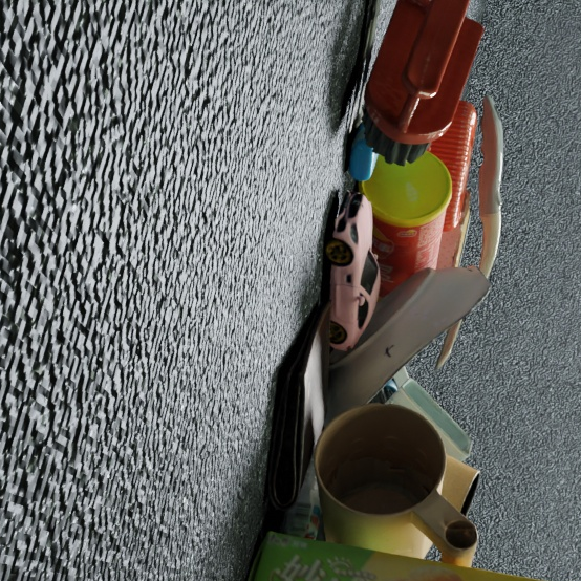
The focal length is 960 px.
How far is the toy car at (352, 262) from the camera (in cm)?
66.8
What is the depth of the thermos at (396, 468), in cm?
82.7
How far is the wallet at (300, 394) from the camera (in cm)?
61.8
